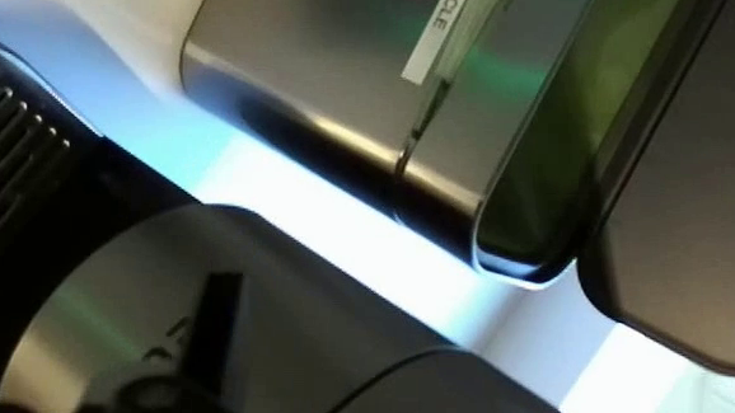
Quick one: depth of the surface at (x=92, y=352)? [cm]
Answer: 24.3 cm.
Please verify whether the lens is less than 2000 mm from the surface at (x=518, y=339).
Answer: Yes.
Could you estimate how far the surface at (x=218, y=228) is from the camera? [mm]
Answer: 273 mm.
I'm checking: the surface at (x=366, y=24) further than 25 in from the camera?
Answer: No.
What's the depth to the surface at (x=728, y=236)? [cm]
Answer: 46.3 cm.
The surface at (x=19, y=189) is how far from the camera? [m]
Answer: 0.434 m.
